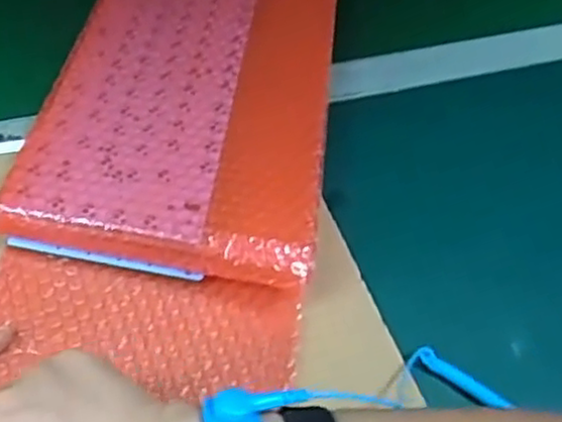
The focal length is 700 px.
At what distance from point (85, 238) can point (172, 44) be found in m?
0.184

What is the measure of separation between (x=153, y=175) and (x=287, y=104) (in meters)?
0.119

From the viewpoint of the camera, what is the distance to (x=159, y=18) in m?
0.535

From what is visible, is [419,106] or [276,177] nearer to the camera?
[276,177]

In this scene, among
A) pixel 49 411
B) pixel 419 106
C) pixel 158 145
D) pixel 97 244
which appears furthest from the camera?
pixel 419 106

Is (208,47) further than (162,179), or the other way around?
(208,47)

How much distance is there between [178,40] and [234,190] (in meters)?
0.157

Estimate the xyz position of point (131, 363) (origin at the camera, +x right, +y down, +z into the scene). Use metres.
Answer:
(-0.085, 0.087, 0.391)

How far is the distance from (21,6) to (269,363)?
77.3cm

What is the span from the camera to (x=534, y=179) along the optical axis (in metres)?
0.658

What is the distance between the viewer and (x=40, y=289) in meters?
0.405

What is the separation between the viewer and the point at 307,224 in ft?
1.381

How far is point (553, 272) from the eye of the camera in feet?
2.122

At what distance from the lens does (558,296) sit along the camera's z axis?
644 mm

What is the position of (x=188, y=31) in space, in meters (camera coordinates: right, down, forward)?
(-0.071, -0.138, 0.532)

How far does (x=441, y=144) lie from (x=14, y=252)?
0.460m

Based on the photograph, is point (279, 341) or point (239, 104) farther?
point (239, 104)

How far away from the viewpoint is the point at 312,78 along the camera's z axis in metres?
0.524

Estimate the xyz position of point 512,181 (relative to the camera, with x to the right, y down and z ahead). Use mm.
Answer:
(205, -27, 675)

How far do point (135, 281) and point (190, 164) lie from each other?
0.267 ft

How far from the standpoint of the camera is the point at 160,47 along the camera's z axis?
0.511 m

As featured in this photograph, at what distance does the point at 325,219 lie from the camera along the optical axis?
0.474 m

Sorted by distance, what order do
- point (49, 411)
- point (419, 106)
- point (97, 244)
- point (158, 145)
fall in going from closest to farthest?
point (49, 411) < point (97, 244) < point (158, 145) < point (419, 106)
